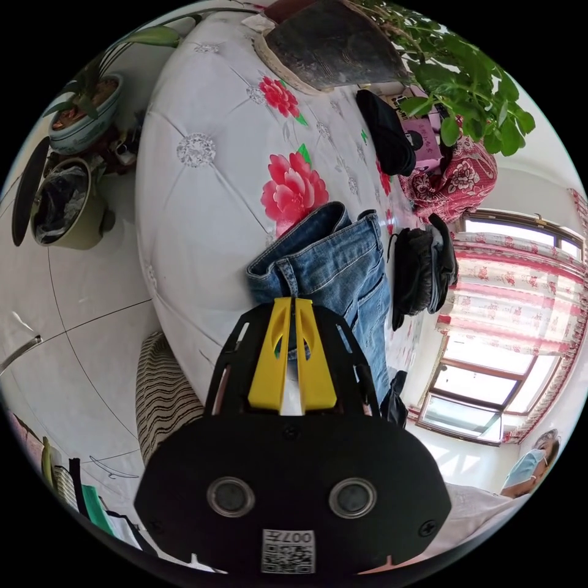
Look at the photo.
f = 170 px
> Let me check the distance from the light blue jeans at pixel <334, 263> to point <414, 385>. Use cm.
Just about 317.2cm.
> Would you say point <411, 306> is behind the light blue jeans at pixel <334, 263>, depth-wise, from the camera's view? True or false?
True.
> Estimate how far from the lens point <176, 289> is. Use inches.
It's 5.3in away.
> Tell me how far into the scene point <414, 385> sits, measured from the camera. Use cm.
225.3cm, roughly.
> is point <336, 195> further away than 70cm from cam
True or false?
False.
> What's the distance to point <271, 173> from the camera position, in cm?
Point <271, 173> sits about 17.0cm away.
